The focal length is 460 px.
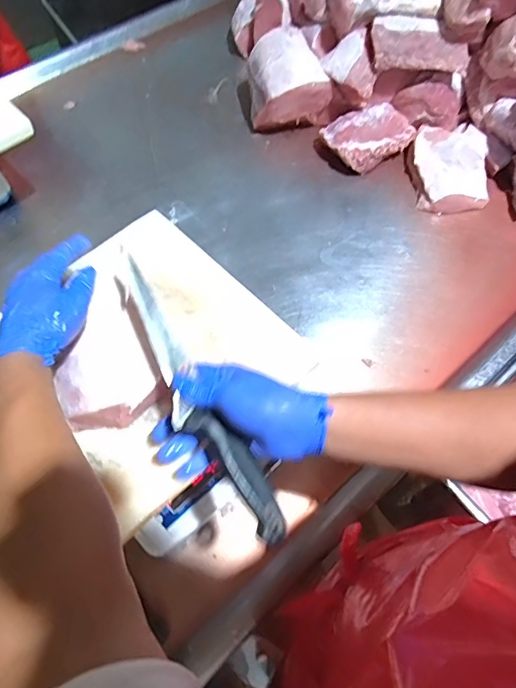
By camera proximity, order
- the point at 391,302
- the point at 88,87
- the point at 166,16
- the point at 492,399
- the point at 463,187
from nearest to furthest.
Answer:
the point at 492,399
the point at 391,302
the point at 463,187
the point at 88,87
the point at 166,16

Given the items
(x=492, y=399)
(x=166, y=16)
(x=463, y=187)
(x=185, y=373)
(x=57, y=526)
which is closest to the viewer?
(x=57, y=526)

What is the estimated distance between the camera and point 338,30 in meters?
0.907

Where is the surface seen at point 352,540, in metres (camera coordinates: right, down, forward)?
(0.085, 0.176, 0.414)

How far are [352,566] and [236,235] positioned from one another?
59.1cm

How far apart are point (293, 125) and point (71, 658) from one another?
3.189 ft

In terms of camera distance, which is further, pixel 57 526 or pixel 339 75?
pixel 339 75

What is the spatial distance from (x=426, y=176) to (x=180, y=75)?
0.643 metres

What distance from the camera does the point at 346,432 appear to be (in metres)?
0.371

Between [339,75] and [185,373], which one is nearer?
[185,373]

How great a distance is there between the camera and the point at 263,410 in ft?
1.205

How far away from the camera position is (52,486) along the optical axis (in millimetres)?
307

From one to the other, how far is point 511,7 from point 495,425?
2.676 ft

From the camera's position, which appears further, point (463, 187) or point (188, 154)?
point (188, 154)

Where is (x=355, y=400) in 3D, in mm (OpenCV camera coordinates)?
(81, 46, 379)

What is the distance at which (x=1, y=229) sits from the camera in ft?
2.831

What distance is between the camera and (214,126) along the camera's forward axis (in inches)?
39.04

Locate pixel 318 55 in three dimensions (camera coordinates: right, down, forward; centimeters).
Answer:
(12.1, -58.1, 92.7)

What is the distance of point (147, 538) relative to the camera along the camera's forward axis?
54.6 cm

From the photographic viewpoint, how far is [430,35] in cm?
82.8

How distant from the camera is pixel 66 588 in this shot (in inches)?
10.59

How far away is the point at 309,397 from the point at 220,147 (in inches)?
29.32

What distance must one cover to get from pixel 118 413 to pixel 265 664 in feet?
3.468
